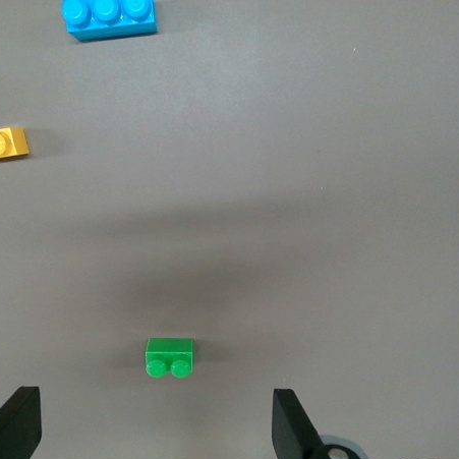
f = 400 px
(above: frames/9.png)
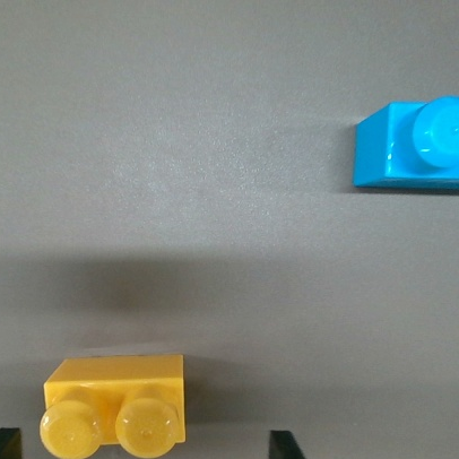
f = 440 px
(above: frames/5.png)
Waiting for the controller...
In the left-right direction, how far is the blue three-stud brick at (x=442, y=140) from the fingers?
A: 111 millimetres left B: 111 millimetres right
B
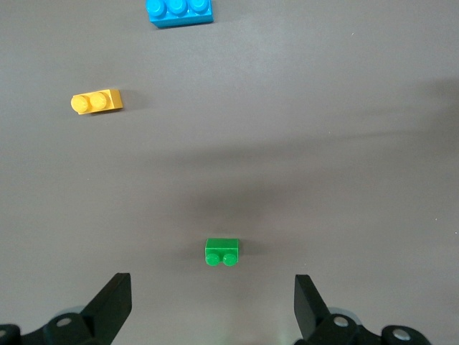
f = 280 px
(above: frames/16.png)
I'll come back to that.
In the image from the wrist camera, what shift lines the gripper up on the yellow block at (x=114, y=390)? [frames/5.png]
16 millimetres left / 8 millimetres up
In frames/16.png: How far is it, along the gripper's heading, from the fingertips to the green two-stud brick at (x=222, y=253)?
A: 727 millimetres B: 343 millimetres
B
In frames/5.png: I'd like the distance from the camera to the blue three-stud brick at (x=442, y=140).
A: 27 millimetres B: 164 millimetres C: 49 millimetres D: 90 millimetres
B
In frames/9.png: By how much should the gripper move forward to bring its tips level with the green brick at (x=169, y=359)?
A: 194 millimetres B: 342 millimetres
B
